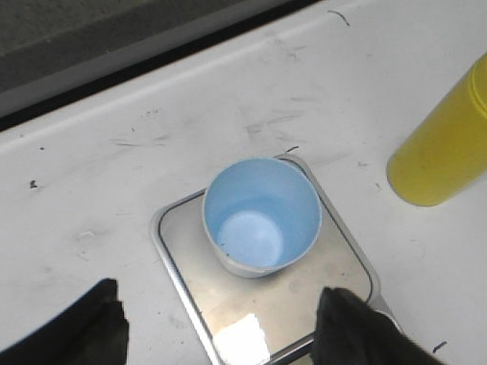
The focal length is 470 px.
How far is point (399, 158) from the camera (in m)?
0.421
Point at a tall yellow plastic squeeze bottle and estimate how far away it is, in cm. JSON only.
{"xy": [483, 119], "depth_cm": 30.7}
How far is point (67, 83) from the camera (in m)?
0.430
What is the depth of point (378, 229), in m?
0.426
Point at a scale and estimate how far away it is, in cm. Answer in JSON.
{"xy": [255, 325], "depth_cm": 35.4}
